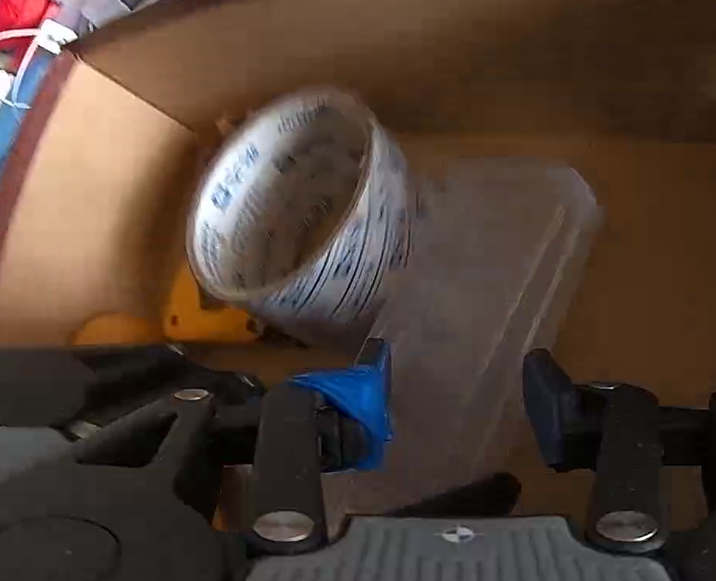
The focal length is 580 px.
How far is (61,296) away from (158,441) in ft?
0.69

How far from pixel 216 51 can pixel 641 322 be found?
0.18m

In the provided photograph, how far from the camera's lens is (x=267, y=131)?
0.680 feet

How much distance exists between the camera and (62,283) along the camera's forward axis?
0.26 m

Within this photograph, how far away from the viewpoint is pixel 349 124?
0.623ft

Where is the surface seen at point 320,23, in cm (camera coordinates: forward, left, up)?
(17.6, 1.5, 8.6)

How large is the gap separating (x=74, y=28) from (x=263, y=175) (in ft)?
1.55

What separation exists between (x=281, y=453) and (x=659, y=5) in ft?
0.44

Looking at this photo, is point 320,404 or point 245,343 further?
point 245,343

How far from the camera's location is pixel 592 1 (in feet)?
0.42

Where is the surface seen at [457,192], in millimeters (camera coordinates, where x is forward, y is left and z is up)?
(191, -33, 33)

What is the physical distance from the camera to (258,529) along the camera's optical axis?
0.06 m

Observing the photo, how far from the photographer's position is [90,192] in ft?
0.85

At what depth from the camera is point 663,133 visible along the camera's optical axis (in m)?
0.17

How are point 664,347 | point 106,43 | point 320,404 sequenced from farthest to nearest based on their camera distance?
1. point 106,43
2. point 664,347
3. point 320,404

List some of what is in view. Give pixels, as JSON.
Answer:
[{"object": "clear plastic case", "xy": [496, 269]}]

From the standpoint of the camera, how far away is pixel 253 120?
0.21 meters

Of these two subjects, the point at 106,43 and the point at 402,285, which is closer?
the point at 402,285
